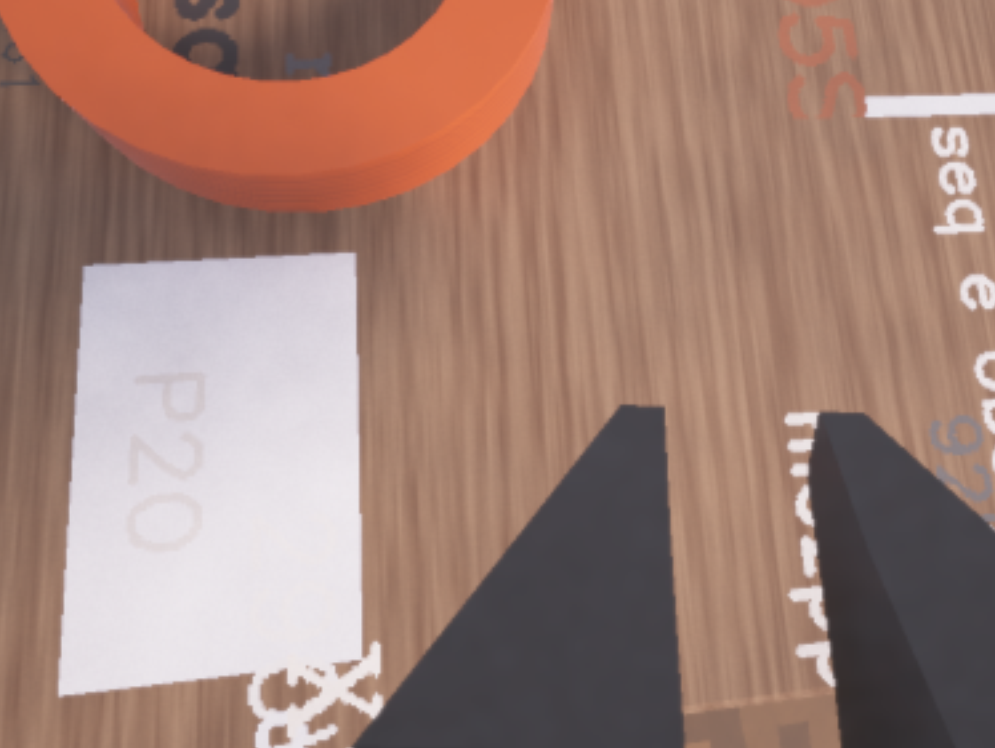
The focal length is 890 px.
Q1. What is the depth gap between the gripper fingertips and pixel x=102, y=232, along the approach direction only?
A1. Around 6.4 cm to go.

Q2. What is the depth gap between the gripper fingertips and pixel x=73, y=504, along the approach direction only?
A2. Around 2.2 cm to go.

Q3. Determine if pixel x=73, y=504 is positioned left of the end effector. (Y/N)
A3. Y

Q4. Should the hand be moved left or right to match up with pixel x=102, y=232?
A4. Going by the photo, left.

